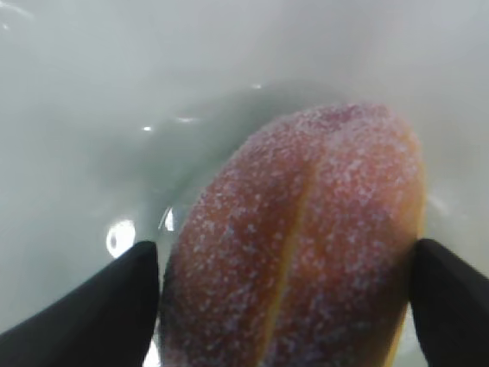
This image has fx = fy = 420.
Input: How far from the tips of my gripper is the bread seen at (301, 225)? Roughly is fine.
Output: Approximately 3 centimetres
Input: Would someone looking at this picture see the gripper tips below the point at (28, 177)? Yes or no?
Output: Yes
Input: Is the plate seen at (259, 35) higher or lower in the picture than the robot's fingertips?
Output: Higher
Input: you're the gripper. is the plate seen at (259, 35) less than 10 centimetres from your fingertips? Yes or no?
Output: Yes
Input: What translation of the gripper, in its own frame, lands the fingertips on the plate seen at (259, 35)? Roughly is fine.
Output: Left 1 centimetre; up 6 centimetres; forward 4 centimetres
